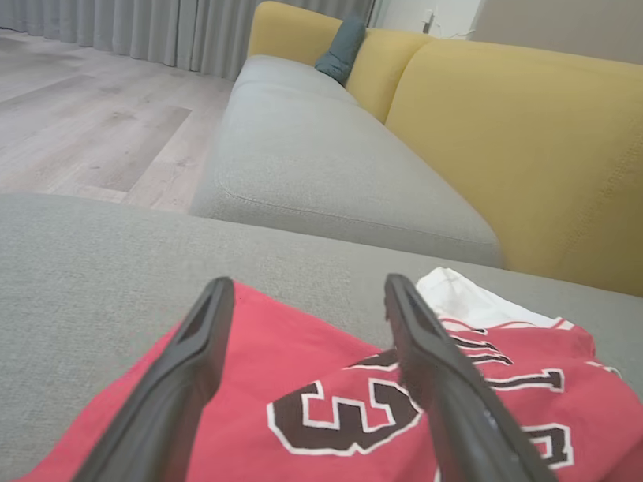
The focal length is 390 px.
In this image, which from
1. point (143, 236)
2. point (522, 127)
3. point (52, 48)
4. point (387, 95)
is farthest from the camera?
point (52, 48)

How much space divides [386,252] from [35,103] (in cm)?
191.7

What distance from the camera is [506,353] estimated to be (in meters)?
0.261

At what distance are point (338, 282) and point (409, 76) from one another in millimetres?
1334

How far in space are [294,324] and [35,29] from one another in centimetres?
406.4

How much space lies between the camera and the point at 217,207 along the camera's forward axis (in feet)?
1.969

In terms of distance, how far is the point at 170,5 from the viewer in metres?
3.134

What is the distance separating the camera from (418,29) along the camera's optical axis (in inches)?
90.14

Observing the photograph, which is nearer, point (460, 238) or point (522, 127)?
point (460, 238)

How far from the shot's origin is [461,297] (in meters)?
0.373

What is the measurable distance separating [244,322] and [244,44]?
3623 mm

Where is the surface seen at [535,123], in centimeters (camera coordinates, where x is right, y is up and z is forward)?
(42.1, 23.2, 77.5)

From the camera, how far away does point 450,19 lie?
1930 mm

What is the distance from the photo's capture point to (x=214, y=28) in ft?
10.751

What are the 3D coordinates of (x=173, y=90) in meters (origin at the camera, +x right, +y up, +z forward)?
(-0.990, 1.007, 2.557)

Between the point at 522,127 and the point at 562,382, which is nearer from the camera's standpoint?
the point at 562,382

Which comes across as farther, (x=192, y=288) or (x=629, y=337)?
(x=629, y=337)

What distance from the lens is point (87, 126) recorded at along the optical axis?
158.6 cm

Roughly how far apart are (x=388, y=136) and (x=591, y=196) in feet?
2.119

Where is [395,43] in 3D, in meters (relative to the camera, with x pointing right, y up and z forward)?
(0.326, 0.869, 1.727)

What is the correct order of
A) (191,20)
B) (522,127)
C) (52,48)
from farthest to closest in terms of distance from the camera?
(191,20) → (52,48) → (522,127)

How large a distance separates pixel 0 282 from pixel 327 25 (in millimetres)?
2642

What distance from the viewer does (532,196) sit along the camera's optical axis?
73.5cm
